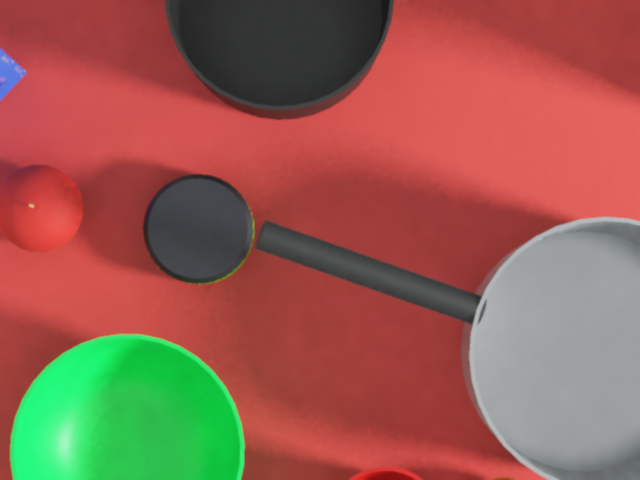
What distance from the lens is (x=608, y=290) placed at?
144.6cm

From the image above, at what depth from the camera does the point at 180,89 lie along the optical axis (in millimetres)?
1455

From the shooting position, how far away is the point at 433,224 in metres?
1.451

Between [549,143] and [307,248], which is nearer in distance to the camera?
[307,248]

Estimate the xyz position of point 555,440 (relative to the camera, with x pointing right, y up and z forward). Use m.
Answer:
(0.184, -0.157, 1.441)

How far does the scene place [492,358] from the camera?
1443 millimetres

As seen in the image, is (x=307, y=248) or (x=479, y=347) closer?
(x=307, y=248)

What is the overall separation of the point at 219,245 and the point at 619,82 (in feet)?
1.122

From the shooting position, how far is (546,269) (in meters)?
1.446

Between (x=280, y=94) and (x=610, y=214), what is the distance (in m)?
0.277

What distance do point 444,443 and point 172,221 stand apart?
10.84 inches

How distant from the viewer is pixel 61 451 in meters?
1.429

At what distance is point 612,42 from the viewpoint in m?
1.457

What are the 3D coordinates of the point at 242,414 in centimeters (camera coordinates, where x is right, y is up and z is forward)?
(-6.1, -13.7, 144.5)

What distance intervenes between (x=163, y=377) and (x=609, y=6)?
0.457 metres

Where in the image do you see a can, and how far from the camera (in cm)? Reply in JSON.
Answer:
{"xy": [198, 229], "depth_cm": 141.5}

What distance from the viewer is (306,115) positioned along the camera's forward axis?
56.78 inches
